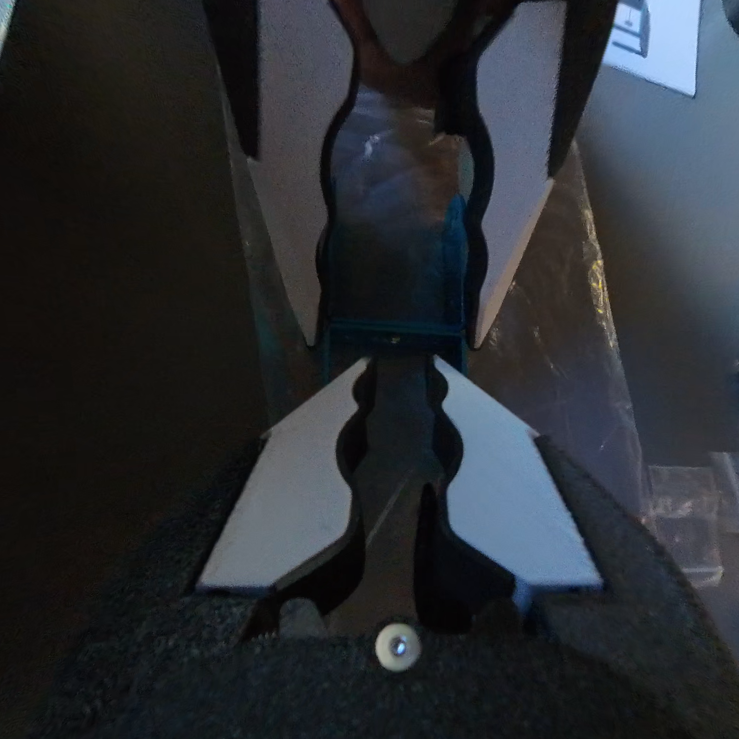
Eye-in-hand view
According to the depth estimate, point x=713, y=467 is 184 mm from the camera.
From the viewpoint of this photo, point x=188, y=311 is 169 mm away.
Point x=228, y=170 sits 183 mm from the camera.
